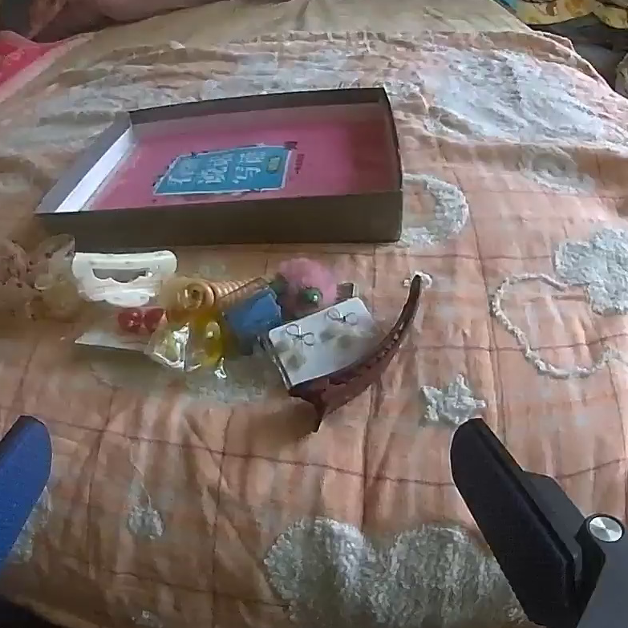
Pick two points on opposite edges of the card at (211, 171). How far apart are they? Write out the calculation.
Real size: about 12.4 cm
Endpoints: (162, 176), (287, 165)
Apparent size = sqrt((287 - 162)^2 + (176 - 165)^2) = 125 px
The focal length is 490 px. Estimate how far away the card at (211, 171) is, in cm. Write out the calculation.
Distance from the camera = focal length * real size / apparent size = 490 * 12.4 / 125 = 48.6 cm
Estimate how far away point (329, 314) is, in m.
0.30
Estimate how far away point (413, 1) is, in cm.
102.8
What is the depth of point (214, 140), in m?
0.52
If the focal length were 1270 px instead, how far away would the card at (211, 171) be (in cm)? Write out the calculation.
Distance from the camera = focal length * real size / apparent size = 1270 * 12.4 / 125 = 126.0 cm
